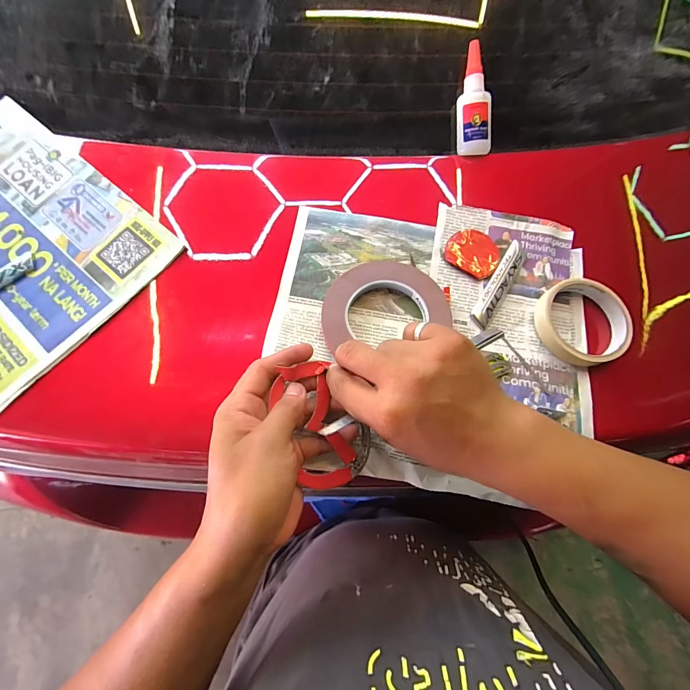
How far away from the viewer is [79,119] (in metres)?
0.42

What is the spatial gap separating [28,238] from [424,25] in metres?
0.51

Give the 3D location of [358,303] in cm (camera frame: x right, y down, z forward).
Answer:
(1.4, -4.3, 35.9)

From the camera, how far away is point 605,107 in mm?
437

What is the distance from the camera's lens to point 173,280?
1.198 ft

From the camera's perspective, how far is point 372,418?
0.731 ft

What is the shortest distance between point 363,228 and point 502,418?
0.25 metres

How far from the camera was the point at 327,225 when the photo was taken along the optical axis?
382 millimetres

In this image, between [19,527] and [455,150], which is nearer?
[455,150]

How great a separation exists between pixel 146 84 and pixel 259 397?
417 millimetres

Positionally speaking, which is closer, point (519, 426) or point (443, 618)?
point (519, 426)

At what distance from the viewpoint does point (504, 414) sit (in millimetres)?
236

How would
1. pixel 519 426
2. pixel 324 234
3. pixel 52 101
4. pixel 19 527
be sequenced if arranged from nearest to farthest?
pixel 519 426 < pixel 324 234 < pixel 52 101 < pixel 19 527

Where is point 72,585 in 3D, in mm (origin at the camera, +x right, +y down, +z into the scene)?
(-973, 858, 1234)

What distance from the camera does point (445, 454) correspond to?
0.23 m

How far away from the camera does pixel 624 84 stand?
43.9 centimetres

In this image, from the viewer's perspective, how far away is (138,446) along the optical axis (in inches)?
12.52

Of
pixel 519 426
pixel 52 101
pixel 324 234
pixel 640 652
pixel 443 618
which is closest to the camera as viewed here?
pixel 519 426

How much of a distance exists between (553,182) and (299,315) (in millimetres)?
1685

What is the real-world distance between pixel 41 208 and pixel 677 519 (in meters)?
0.63

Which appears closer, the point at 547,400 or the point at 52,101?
the point at 547,400

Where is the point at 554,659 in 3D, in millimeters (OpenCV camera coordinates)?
(141, 211, 232)

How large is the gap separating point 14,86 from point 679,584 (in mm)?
799
